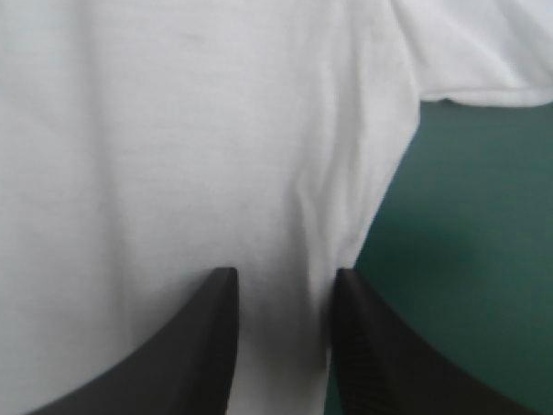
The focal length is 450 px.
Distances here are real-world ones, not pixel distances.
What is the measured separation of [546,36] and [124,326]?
0.123 metres

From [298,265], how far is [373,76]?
0.049 m

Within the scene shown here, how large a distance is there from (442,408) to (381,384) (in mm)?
11

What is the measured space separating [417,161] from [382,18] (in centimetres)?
3.4

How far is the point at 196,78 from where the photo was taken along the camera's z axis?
0.347 feet

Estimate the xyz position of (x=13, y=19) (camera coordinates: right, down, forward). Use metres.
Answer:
(-0.060, -0.043, 0.103)

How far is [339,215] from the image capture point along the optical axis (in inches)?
4.38

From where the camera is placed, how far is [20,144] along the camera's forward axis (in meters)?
0.109

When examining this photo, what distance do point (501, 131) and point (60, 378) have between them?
0.126m

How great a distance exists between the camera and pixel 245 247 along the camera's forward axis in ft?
0.380

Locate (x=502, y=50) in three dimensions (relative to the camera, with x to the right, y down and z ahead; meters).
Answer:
(0.051, -0.036, 0.102)

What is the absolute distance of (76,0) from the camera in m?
0.102

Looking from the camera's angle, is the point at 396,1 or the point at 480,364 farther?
the point at 480,364

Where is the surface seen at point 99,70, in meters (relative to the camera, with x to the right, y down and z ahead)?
(-0.041, -0.032, 0.105)

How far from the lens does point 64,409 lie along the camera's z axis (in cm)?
6.2

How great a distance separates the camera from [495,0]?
9.9 centimetres

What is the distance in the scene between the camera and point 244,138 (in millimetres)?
109

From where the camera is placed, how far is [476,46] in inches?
3.99

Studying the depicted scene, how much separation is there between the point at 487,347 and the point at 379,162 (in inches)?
2.24
